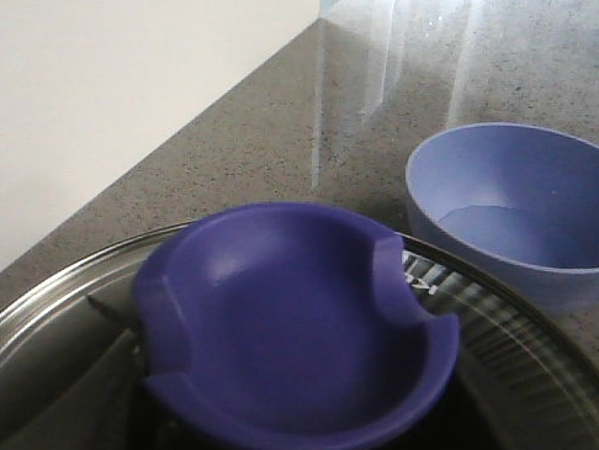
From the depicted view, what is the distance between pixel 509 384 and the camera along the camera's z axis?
17.0 centimetres

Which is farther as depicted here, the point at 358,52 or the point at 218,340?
the point at 358,52

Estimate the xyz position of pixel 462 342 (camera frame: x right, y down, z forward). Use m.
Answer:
(0.048, 0.034, 0.182)

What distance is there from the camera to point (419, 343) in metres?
0.102

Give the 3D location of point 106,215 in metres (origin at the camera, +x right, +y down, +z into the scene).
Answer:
(-0.139, -0.007, 0.437)

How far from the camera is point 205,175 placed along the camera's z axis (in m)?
0.483

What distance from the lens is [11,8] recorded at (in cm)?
33.8

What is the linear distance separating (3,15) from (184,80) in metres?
0.198

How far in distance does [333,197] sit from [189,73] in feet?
0.573

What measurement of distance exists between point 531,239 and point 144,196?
0.919 feet

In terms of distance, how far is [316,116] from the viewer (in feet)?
1.839

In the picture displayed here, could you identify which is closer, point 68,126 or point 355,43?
point 68,126

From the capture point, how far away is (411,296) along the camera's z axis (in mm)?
111

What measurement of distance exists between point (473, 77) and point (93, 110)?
395 mm

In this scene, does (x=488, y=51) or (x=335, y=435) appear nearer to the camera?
(x=335, y=435)

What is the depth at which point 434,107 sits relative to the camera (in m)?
0.580

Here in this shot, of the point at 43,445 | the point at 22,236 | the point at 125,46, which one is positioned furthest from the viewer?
the point at 125,46

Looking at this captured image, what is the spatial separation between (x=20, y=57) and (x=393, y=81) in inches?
14.79

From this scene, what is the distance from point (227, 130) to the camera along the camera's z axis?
0.537 m

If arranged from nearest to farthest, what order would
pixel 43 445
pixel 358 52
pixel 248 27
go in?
pixel 43 445, pixel 248 27, pixel 358 52

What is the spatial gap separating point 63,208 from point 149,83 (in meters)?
0.121

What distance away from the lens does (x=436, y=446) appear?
99 mm

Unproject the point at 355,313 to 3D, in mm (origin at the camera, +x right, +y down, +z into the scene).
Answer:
(10, 16, 112)
